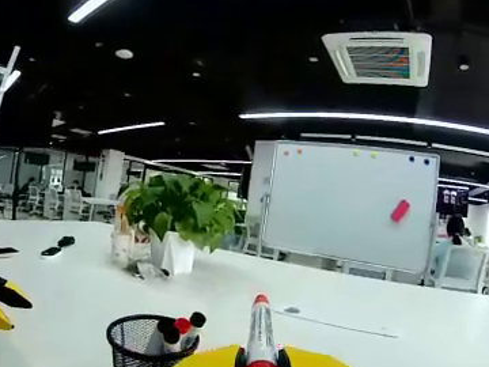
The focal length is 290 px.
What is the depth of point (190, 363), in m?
0.088
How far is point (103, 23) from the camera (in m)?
2.260
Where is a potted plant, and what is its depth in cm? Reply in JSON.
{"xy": [185, 212], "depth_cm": 76.3}
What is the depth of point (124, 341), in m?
0.256
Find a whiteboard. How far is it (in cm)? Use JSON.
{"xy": [333, 200], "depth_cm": 142.2}
